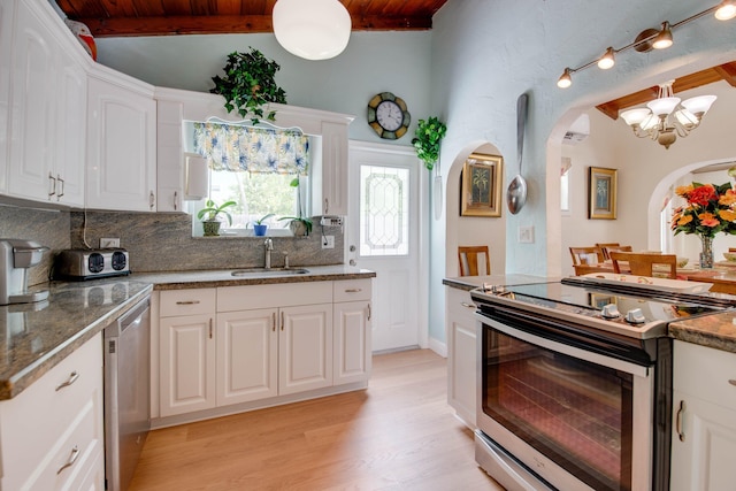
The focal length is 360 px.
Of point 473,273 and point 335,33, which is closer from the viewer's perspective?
point 335,33

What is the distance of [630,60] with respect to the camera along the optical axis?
5.96ft

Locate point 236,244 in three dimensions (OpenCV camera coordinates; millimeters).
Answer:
(-1058, -9, 2875)

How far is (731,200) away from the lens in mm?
2324

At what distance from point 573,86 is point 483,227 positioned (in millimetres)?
2094

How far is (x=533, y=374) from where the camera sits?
153 cm

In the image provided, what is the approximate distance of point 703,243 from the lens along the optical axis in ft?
9.23

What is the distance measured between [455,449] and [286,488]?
0.92 metres

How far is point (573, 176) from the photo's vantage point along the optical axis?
464 cm

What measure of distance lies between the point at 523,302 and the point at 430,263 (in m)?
2.12

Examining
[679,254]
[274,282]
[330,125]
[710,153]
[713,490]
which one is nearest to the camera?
[713,490]

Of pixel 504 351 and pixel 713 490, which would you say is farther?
pixel 504 351

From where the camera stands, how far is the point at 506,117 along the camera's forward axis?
2.62m

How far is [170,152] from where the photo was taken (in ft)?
7.90

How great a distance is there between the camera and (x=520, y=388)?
5.27 feet

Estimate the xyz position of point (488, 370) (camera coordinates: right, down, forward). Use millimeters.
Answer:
(601, 627, 1791)

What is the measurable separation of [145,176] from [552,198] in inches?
104

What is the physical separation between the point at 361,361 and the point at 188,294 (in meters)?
1.29

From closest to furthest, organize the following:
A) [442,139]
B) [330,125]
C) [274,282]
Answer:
[274,282] < [330,125] < [442,139]

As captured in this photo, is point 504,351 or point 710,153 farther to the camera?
point 710,153

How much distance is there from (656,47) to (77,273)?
314 cm

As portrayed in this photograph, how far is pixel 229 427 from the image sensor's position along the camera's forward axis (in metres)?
2.21

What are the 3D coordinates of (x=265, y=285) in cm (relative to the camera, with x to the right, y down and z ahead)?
(-67, 26, 234)
